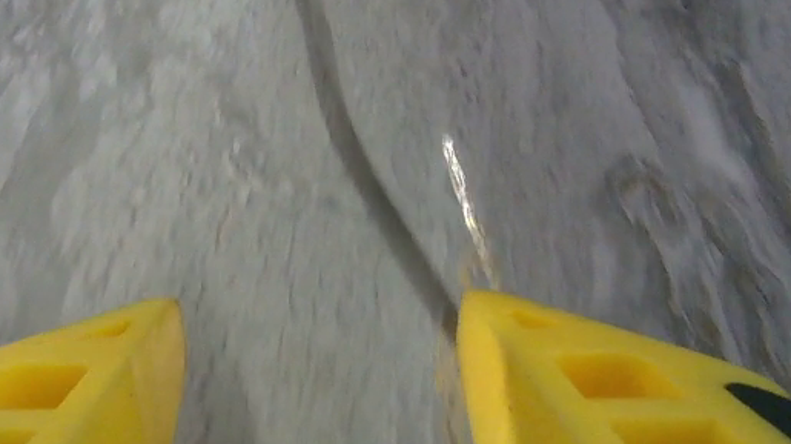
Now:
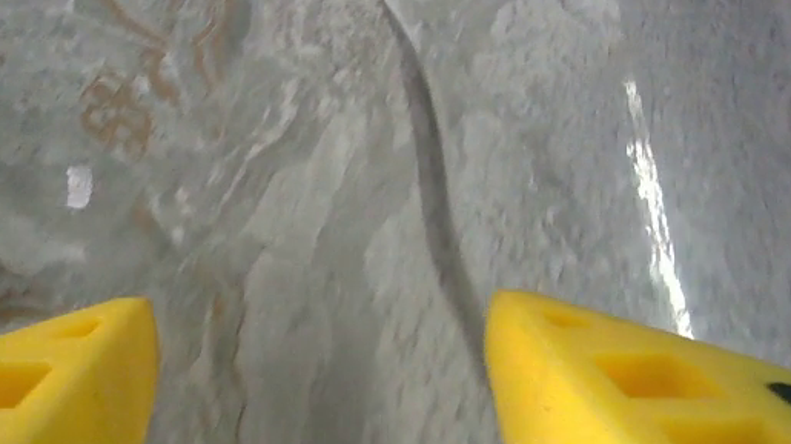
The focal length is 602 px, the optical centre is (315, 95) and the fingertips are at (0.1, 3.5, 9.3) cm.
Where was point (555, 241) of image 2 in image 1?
[241, 171]
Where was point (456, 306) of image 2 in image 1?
[148, 242]
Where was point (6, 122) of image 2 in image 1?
out of view
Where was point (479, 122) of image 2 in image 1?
[166, 68]
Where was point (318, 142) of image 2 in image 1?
out of view
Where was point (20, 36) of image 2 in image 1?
out of view
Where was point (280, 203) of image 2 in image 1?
out of view
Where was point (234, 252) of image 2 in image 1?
out of view
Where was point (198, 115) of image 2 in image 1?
out of view
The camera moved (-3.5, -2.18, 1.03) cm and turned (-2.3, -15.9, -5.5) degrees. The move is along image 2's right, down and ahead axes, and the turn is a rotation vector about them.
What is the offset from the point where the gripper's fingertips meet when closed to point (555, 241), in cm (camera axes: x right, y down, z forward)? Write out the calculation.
In image 1: (241, 171)
Lens distortion: small
With the camera's turn undone = (241, 171) rotated by (2.3, 15.9, 5.5) degrees = (403, 147)
Parallax in x = 403 - 555 = -152 px
Pixels from centre = 403 - 315 = 88 px
Depth = (focal length × move right - pixels from centre × move ahead) / parallax = (602 × (-3.5) - 88 × 1.03) / (-152) = (-2107 - 90.64) / (-152) = -2197.64 / (-152) = 14.5 cm
Right of the camera = (x - centre x) × depth / focal length = (555 - 315) × 14.5 / 602 = 5.8 cm
Down from the camera = (y - centre y) × depth / focal length = (241 - 95) × 14.5 / 602 = 3.5 cm
From the fingertips = (right, down, depth) - fingertips = (5.8, 3.5, 14.5) - (0.1, 3.5, 9.3) = (5.7, 0.0, 5.2) cm
If I closed now, would that point be between the fingertips? no
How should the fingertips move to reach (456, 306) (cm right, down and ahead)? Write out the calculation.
In image 1: (148, 242)
Lens distortion: small
With the camera's turn undone = (148, 242) rotated by (2.3, 15.9, 5.5) degrees = (308, 203)
Parallax in x = 308 - 456 = -148 px
Pixels from centre = 308 - 315 = -7 px
Depth = (focal length × move right - pixels from centre × move ahead) / parallax = (602 × (-3.5) - (-7) × 1.03) / (-148) = (-2107 - (-7.21)) / (-148) = -2099.79 / (-148) = 14.2 cm
Right of the camera = (x - centre x) × depth / focal length = (456 - 315) × 14.2 / 602 = 3.3 cm
Down from the camera = (y - centre y) × depth / focal length = (306 - 95) × 14.2 / 602 = 5.0 cm
From the fingertips = (right, down, depth) - fingertips = (3.3, 5.0, 14.2) - (0.1, 3.5, 9.3) = (3.2, 1.5, 4.9) cm
If I closed now, would that point be between the fingertips? no
